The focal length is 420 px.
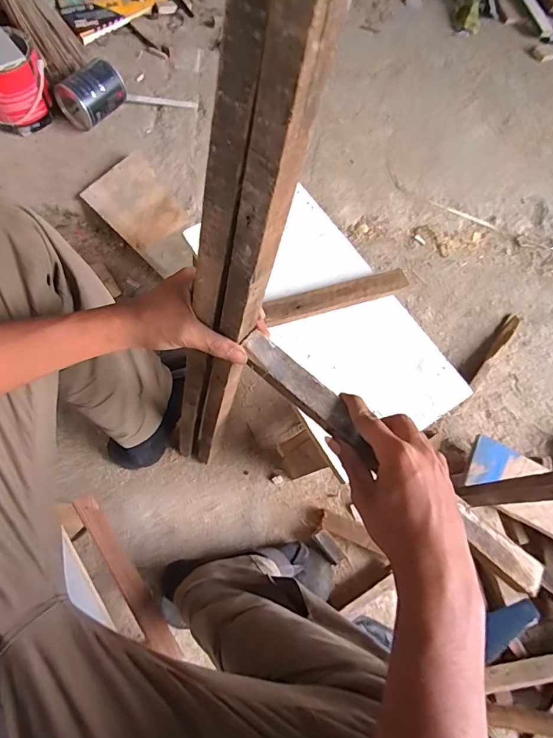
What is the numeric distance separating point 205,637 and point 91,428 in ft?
1.32

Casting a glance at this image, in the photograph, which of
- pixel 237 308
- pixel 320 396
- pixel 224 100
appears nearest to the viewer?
pixel 224 100

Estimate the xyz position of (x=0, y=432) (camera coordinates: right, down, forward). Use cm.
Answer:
(-25.8, 5.8, 37.4)

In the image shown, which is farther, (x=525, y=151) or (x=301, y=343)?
(x=525, y=151)

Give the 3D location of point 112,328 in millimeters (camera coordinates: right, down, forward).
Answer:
(-150, -38, 368)

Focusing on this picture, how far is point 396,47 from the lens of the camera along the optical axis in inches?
46.21

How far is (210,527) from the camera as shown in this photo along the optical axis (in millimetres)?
749

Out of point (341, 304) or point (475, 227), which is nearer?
point (341, 304)

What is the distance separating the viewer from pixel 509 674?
28.23 inches

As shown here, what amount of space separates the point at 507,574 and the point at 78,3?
1.50m

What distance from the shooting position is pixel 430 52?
1.18 meters

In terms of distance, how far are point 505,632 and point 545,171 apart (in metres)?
1.01

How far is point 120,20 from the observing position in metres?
1.05

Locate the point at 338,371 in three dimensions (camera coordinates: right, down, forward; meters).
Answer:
(0.081, -0.001, 0.590)

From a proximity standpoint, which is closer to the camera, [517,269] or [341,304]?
[341,304]

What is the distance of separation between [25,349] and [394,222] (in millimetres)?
873

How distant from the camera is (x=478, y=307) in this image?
0.97 meters

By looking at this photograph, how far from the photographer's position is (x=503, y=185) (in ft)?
3.39

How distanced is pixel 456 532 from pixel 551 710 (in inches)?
23.78

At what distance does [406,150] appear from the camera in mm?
1054

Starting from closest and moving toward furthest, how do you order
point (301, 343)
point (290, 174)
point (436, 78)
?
point (290, 174)
point (301, 343)
point (436, 78)

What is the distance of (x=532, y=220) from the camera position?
1036 millimetres

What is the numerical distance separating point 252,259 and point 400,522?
219 mm
